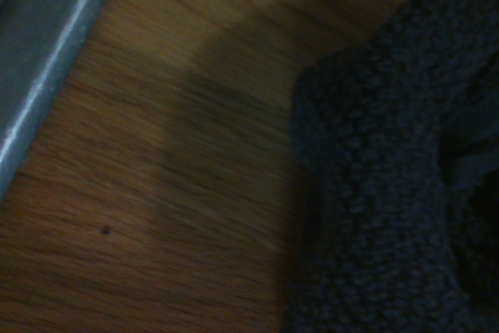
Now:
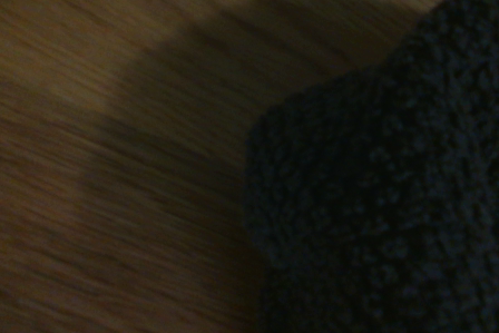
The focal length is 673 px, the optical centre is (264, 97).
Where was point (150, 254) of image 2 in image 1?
[233, 170]
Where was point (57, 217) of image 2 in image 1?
[168, 144]
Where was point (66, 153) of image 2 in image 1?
[173, 100]
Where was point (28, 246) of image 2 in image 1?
[150, 163]
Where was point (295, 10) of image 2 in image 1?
out of view
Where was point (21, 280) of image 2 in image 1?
[147, 185]
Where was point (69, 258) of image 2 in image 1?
[178, 171]
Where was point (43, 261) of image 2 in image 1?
[161, 172]
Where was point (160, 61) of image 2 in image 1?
[236, 36]
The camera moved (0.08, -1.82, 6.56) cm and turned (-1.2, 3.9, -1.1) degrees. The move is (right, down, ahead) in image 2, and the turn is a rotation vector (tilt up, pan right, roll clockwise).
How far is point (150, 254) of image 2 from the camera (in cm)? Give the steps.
In image 1: (233, 170)
Lens distortion: small
Corrected for the turn = (233, 170) rotated by (1.2, -3.9, 1.1) degrees = (186, 155)
Parallax in y = 155 - 254 = -99 px
Pixels from centre = 155 - 97 = 58 px
Depth = (focal length * move down - pixels from centre * move ahead) / parallax = (673 * (-1.82) - 58 * 6.56) / (-99) = (-1224.86 - 380.48) / (-99) = -1605.34 / (-99) = 16.2 cm
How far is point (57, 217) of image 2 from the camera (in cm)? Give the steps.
In image 1: (168, 144)
Lens distortion: small
Corrected for the turn = (168, 144) rotated by (1.2, -3.9, 1.1) degrees = (120, 128)
Parallax in y = 128 - 217 = -89 px
Pixels from centre = 128 - 97 = 31 px
Depth = (focal length * move down - pixels from centre * move ahead) / parallax = (673 * (-1.82) - 31 * 6.56) / (-89) = (-1224.86 - 203.36) / (-89) = -1428.22 / (-89) = 16.0 cm
